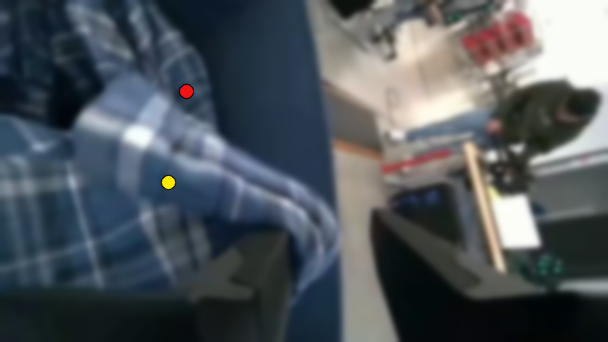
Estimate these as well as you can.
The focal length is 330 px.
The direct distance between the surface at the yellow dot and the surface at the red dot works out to 23.0 centimetres.
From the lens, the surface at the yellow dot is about 9.0 centimetres away.
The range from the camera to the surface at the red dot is 29.7 centimetres.
